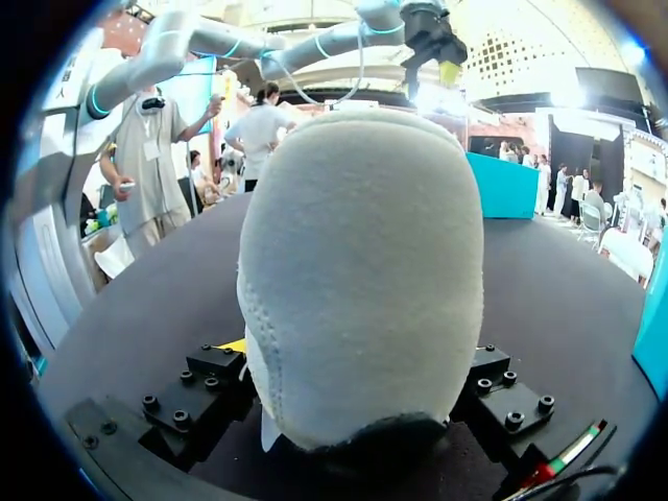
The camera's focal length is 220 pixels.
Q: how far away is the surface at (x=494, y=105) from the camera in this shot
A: 155.8 inches.
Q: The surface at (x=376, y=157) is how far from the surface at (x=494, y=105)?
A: 272.7 inches.
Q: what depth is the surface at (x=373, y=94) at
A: 180.0 inches.
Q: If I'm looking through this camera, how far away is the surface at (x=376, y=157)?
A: 1.9 inches.
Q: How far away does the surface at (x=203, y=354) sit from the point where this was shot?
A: 2.6 inches.
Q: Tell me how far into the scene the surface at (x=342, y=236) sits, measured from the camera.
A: 1.9 inches.
